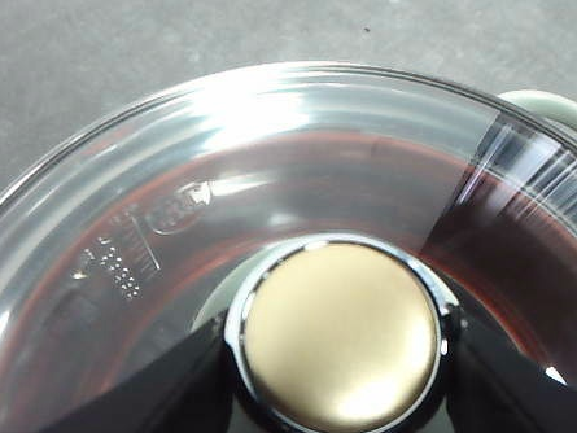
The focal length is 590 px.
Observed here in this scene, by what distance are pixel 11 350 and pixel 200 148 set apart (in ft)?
0.302

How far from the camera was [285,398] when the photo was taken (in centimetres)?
10.6

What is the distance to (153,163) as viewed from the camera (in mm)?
221

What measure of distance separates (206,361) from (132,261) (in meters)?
0.118

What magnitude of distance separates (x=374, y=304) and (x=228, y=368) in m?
0.031

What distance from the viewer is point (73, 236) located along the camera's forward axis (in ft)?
0.688

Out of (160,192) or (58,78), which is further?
(58,78)

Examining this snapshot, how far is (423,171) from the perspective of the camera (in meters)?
0.227

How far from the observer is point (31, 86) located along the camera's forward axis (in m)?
0.414

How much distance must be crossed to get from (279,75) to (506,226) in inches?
4.12

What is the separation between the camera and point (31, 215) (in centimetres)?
20.6

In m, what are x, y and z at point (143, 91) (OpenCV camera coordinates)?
(-0.098, -0.085, 0.408)

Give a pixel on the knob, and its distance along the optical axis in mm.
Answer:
[341, 337], 110 mm

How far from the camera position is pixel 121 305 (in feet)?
0.723

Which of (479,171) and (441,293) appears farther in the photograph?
(479,171)

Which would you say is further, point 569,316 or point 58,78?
point 58,78

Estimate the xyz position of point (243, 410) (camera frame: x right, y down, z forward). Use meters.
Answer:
(-0.008, 0.036, 0.112)

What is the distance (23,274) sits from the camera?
20.3cm
